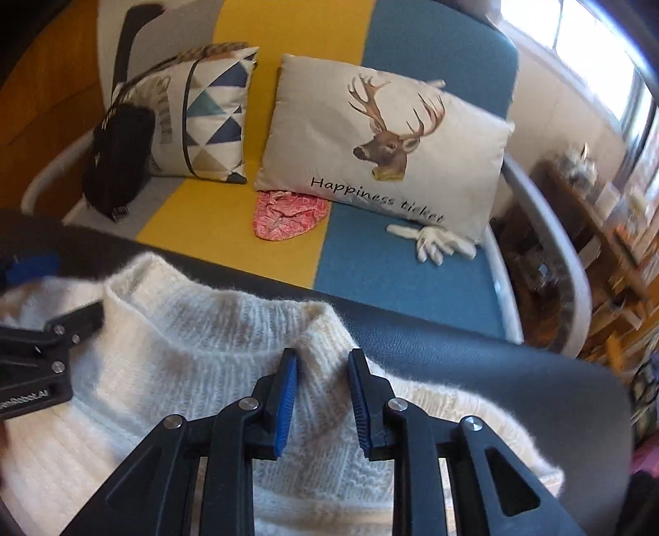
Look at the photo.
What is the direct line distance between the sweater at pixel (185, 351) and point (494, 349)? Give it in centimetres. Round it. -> 20 cm
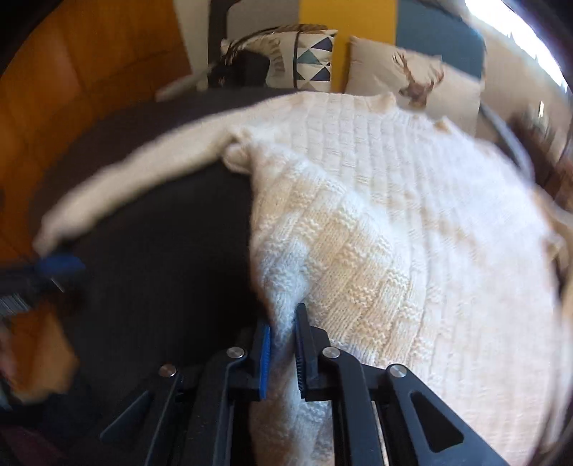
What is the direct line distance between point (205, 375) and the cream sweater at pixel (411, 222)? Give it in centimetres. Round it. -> 19 cm
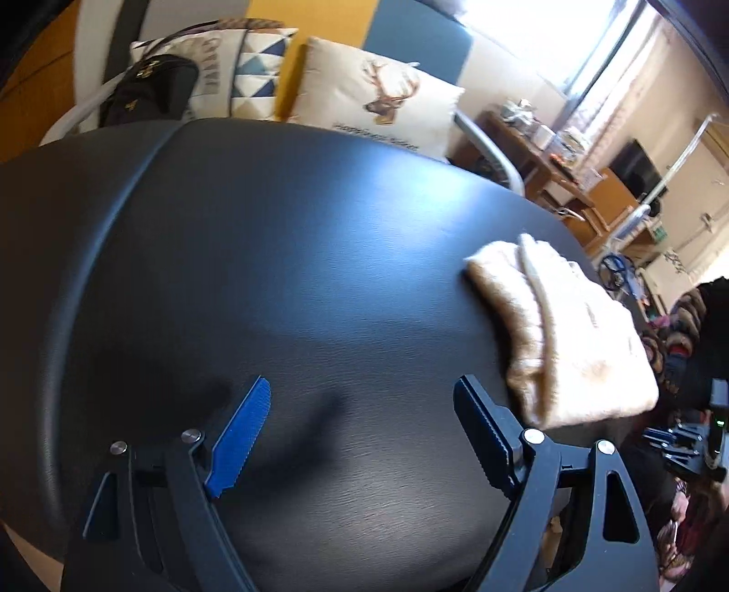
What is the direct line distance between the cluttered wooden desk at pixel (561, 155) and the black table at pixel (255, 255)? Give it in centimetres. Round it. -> 145 cm
